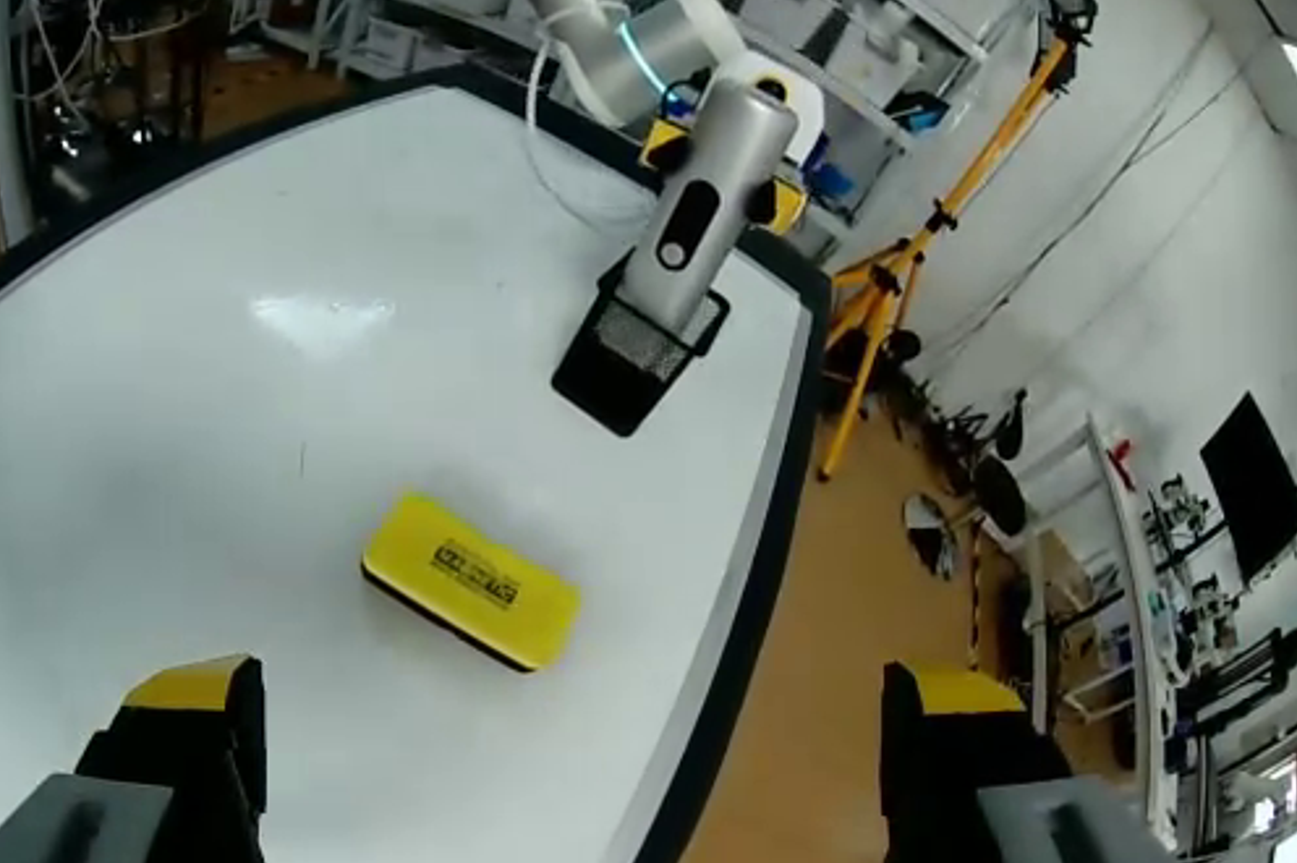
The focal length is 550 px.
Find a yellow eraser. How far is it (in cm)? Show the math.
Location: (511, 608)
Opposite edges: (380, 529), (566, 641)
Size in the image = sqrt((566 - 380)**2 + (641 - 529)**2) = 217 px
True size ~ 10.9 cm
Distance from the camera = focal length * true size / size in the image = 550 * 10.9 / 217 = 27.6 cm
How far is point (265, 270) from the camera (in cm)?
35.9
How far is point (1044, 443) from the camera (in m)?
2.12
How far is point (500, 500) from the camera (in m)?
0.33
